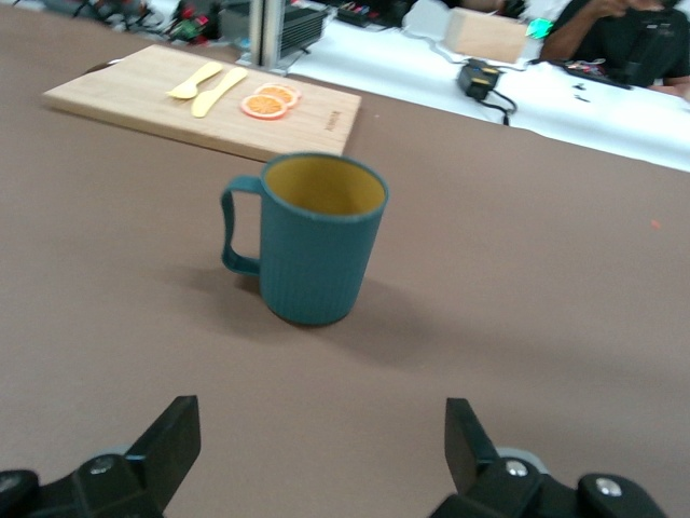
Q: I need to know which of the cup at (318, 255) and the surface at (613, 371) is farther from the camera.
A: the surface at (613, 371)
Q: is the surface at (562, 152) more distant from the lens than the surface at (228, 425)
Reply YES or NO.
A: YES
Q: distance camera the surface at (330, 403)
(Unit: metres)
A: 0.256 metres
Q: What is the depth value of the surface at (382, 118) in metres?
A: 0.633 metres
